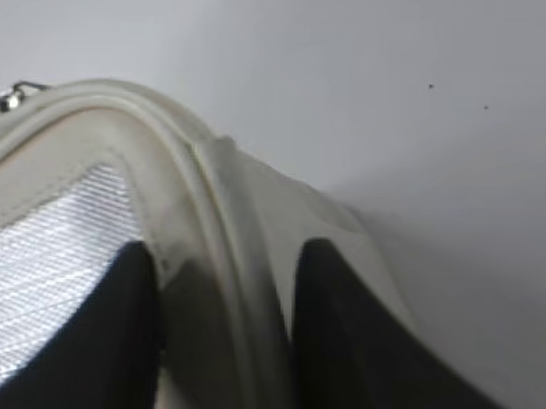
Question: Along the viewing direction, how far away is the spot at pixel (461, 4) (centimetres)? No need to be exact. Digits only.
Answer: 22

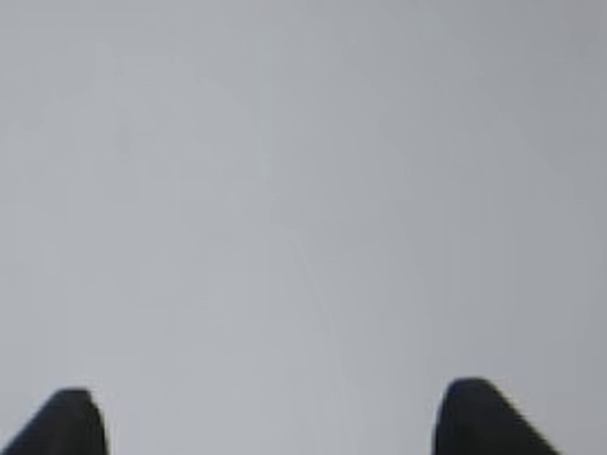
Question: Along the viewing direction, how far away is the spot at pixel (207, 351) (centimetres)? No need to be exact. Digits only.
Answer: 37

